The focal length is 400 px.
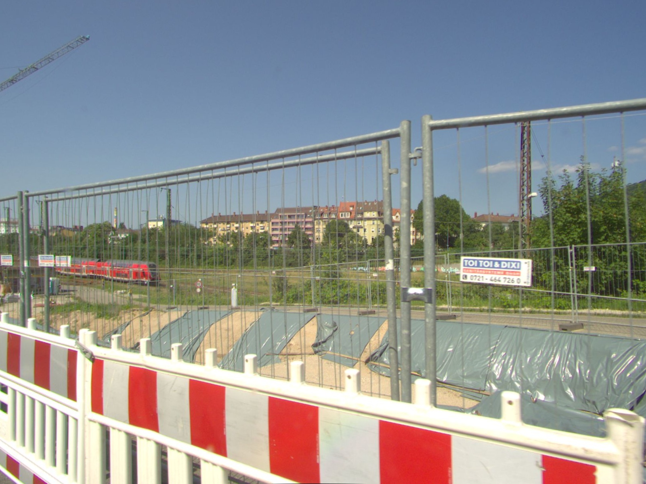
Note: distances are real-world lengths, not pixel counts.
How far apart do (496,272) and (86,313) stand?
3105cm

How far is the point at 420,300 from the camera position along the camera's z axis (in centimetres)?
1937

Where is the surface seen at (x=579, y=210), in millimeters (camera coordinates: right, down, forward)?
(9837, -1148, 15531)

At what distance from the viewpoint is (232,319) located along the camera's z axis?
19.6m

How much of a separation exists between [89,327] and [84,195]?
25.8 metres

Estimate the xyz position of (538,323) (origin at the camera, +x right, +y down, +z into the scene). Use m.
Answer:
(5.98, 2.19, 11.14)

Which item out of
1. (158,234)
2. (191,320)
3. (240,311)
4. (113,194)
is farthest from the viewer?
(191,320)

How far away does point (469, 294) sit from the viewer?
18236 mm

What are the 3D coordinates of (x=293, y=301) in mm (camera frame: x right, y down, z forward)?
(-1978, 3742, 26003)

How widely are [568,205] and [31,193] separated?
55.8 ft

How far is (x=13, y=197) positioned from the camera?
3.40 m

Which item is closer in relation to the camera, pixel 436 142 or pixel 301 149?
pixel 436 142

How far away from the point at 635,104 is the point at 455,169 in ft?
1.64

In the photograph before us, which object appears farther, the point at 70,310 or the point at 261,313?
the point at 70,310

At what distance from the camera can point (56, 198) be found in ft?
11.1

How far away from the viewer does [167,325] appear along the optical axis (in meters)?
22.2

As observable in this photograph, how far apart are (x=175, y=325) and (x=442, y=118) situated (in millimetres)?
22535

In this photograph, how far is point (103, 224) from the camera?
273cm

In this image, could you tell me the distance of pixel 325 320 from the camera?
1496 cm

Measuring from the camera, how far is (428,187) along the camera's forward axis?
4.71 feet

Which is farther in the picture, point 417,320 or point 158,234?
point 417,320

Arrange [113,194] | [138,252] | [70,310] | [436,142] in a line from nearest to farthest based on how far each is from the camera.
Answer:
[436,142] → [138,252] → [113,194] → [70,310]

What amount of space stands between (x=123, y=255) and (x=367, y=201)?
1.95m
